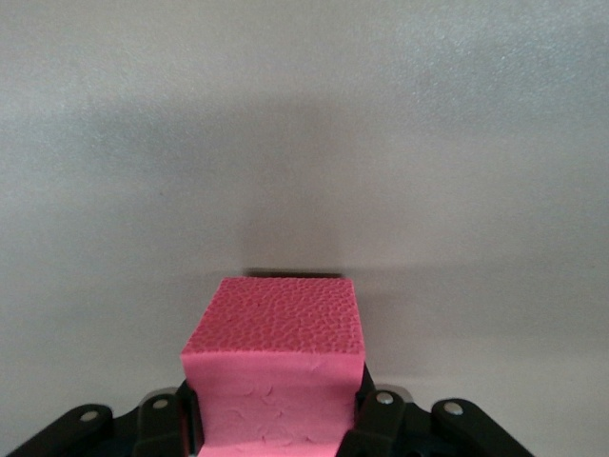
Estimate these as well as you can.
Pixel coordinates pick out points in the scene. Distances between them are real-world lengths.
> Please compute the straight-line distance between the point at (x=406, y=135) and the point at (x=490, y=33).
0.048 meters
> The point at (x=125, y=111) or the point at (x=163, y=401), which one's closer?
The point at (x=163, y=401)
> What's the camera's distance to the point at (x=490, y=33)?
0.140 meters
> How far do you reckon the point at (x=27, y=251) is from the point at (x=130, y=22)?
0.126 meters
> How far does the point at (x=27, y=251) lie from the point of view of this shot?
0.188 meters
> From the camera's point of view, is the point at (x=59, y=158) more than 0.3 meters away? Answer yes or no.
No
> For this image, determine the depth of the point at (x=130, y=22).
0.150 meters
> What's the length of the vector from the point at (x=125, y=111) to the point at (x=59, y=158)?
0.041 meters
